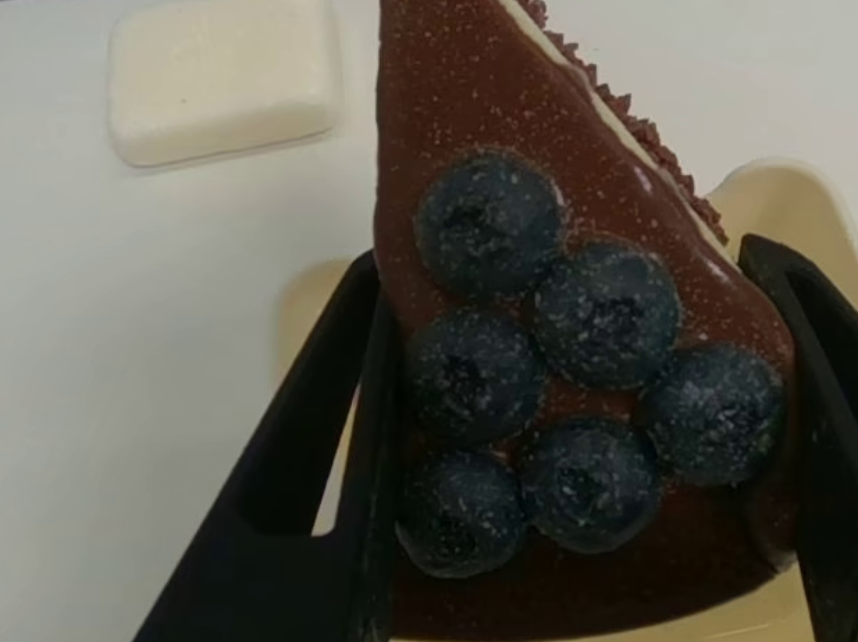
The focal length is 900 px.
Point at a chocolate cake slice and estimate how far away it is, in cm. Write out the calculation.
Position in the image: (555, 336)
Opposite edges: (378, 268), (724, 249)
Apparent size = sqrt((724 - 378)**2 + (268 - 249)**2) = 347 px
Real size ~ 4.4 cm
Depth = focal length * real size / apparent size = 900 * 4.4 / 347 = 11.4 cm
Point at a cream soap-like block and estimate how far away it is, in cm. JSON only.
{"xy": [224, 68], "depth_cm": 34.1}
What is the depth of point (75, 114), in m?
0.38
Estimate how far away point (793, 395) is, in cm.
10.9
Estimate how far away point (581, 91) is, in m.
0.11
